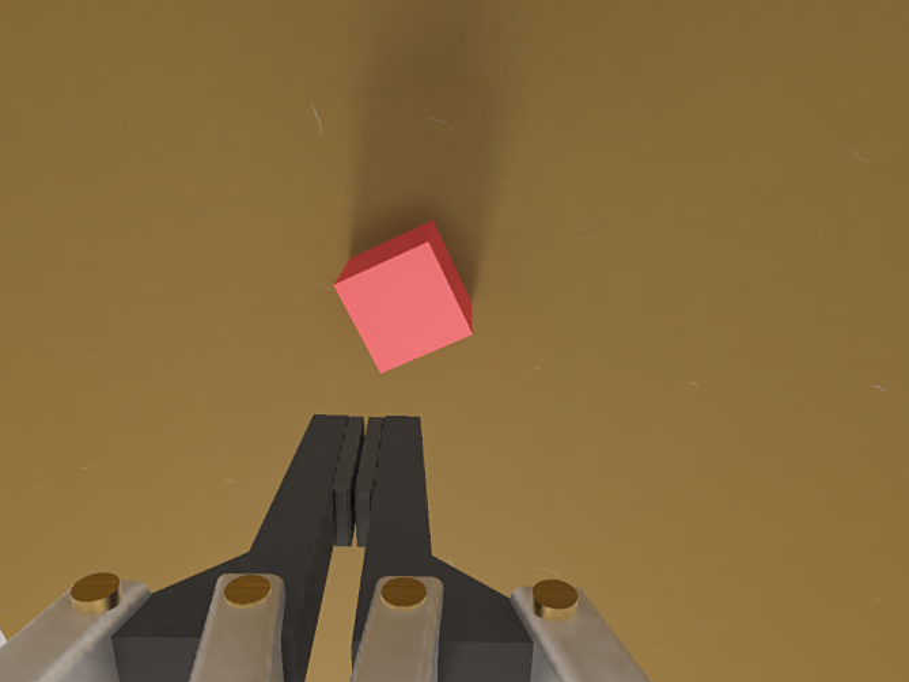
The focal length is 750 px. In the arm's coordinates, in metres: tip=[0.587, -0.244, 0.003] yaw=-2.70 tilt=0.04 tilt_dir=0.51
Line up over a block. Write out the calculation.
Block: pixel (405, 298)
Going straight down, the gripper lands at: (408, 283)
Error right in the picture ~ -0.001 m
Error up in the picture ~ -0.004 m
Picture right, in the arm's axes = (cos(yaw), sin(yaw)) = (cos(-2.70), sin(-2.70)) = (-0.904, -0.427)
Picture up, in the arm's axes = (-sin(yaw), cos(yaw)) = (0.427, -0.904)
Move = error right * picture right + error up * picture up = -0.001 * (-0.904, -0.427) + (-0.004) * (0.427, -0.904) = (-0.001, 0.004) m
New position = tip + move = (0.587, -0.244) + (-0.001, 0.004) = (0.586, -0.240) m
Distance to move = sqrt((-0.001)**2 + 0.004**2) = 0.004 m
Lined up to begin with (within 0.02 m)? 0.004 < 0.02, so yes
